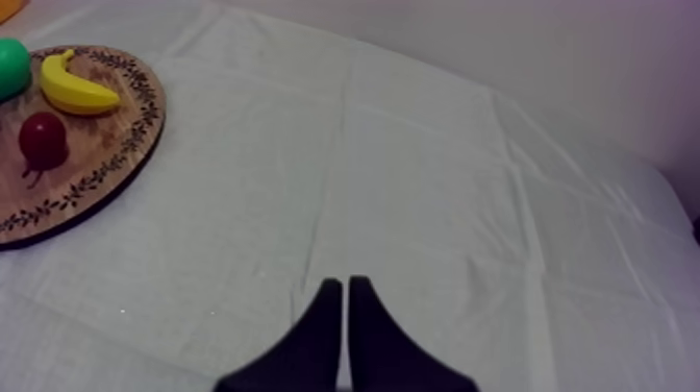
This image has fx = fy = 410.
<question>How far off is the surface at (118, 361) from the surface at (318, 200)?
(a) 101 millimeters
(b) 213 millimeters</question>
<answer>b</answer>
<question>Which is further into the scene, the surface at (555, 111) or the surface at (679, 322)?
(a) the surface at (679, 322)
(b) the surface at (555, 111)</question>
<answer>b</answer>
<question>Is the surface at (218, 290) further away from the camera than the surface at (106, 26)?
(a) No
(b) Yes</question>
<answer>a</answer>
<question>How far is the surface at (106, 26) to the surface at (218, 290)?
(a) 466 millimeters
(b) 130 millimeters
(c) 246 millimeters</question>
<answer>a</answer>
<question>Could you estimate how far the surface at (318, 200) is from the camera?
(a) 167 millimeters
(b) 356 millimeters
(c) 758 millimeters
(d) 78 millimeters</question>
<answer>b</answer>
